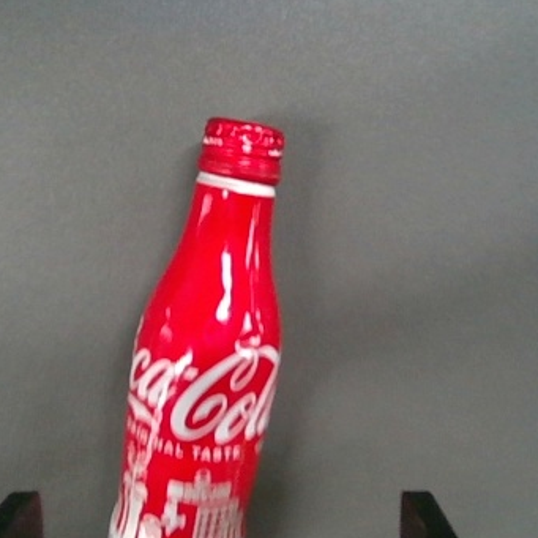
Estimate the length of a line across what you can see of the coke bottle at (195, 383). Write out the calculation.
Real span: about 4.8 cm
Endpoints: (130, 370), (271, 398)
Span in the image = sqrt((271 - 130)^2 + (398 - 370)^2) = 144 px
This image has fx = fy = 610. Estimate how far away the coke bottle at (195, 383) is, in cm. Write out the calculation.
Depth = focal length * real span / span in the image = 610 * 4.8 / 144 = 20.3 cm
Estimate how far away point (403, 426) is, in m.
0.256
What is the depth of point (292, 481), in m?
0.258
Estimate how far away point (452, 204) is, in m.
0.237
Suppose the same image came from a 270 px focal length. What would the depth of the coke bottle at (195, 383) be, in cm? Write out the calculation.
Depth = focal length * real span / span in the image = 270 * 4.8 / 144 = 9.0 cm
